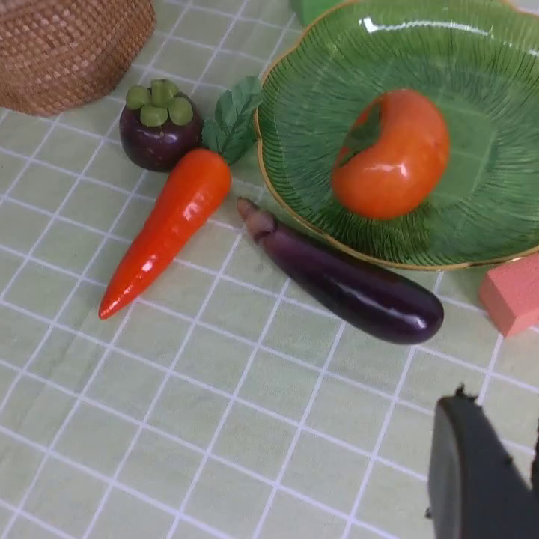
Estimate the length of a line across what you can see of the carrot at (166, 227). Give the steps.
Real size ~ 14.2 cm
Opposite edges: (101, 318), (219, 155)
Size in pixels = sqrt((219 - 101)**2 + (318 - 155)**2) = 201 px
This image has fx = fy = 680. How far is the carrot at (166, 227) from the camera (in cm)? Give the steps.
Distance from the camera = focal length * real size / size in pixels = 680 * 14.2 / 201 = 48.0 cm
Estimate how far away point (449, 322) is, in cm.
45.0
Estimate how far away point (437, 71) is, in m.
0.537
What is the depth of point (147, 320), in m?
0.480
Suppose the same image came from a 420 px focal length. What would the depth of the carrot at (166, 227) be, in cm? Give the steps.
Distance from the camera = focal length * real size / size in pixels = 420 * 14.2 / 201 = 29.7 cm
